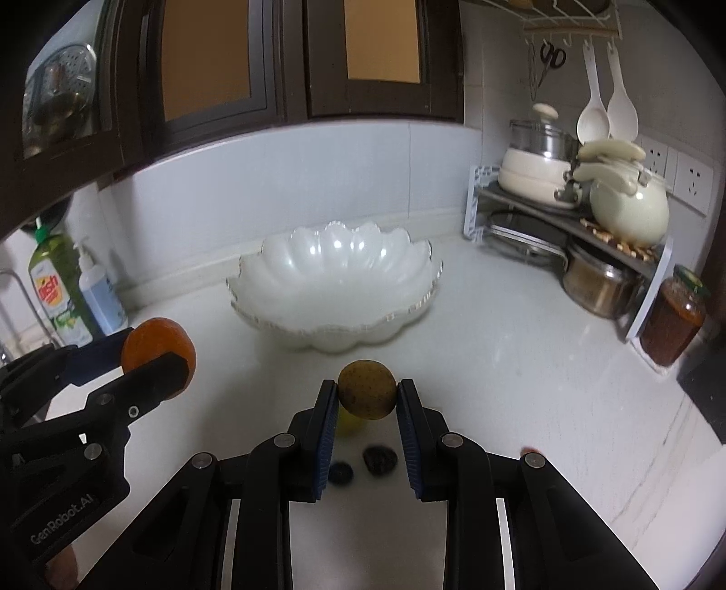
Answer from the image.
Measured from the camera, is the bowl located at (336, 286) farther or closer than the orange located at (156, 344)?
farther

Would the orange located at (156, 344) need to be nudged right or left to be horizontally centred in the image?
right

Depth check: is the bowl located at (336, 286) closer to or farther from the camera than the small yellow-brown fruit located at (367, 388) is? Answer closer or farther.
farther

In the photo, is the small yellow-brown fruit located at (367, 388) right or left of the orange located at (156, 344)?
right

